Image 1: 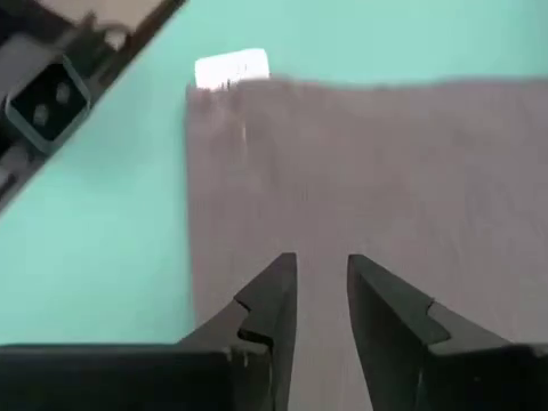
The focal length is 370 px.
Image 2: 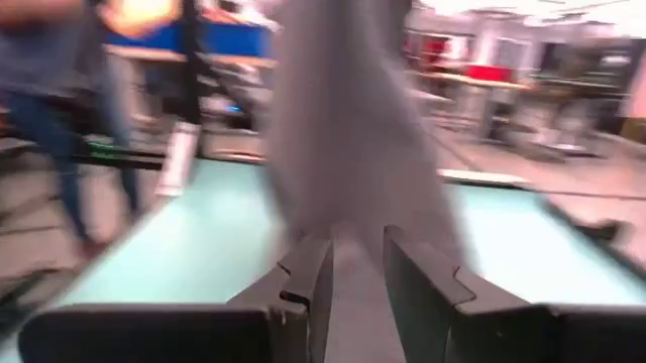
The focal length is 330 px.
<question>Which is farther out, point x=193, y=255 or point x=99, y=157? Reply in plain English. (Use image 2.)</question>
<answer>point x=99, y=157</answer>
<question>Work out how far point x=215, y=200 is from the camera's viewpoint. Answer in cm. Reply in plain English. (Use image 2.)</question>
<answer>About 58.3 centimetres from the camera.</answer>
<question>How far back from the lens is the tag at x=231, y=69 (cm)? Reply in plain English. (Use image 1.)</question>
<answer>25.6 centimetres, roughly.</answer>
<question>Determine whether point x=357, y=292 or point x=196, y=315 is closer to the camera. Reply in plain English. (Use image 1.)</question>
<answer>Point x=357, y=292, it seems.</answer>
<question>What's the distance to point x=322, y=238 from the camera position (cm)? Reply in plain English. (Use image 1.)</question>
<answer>Roughly 21.2 centimetres from the viewpoint.</answer>
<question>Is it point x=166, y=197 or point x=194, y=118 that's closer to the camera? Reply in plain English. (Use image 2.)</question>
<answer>Point x=166, y=197, I think.</answer>
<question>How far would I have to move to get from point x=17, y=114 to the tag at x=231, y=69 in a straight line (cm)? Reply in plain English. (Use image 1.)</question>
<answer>Close to 12.9 centimetres.</answer>
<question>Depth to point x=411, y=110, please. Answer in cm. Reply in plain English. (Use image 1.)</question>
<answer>I'd estimate 24.4 centimetres.</answer>
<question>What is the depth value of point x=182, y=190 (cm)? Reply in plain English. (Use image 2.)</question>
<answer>Looks like 60.6 centimetres.</answer>
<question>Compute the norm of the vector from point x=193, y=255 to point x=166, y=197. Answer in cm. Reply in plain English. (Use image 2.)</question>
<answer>Best guess: 18.6 centimetres.</answer>
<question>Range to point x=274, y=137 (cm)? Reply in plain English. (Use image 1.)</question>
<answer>23.3 centimetres.</answer>
